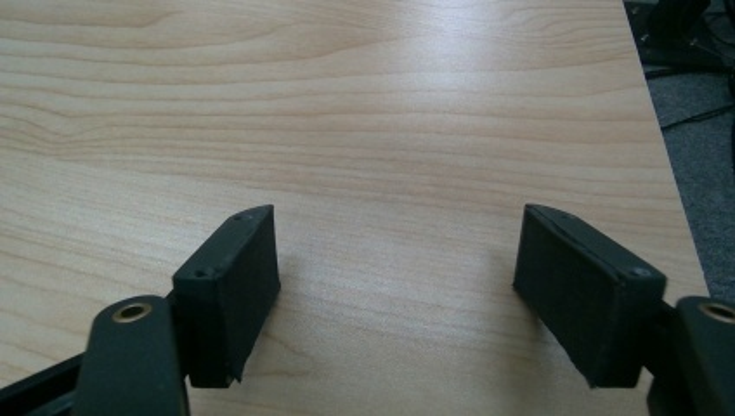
1. How far back from the lens is the spot at (316, 130)?
5.3 in or so.
2. Let me know the depth of the spot at (260, 30).
Roughly 6.4 in from the viewpoint.
3. In three-dimensional space, how far apart are the spot at (260, 30) and the spot at (694, 104)?
~53.5 in
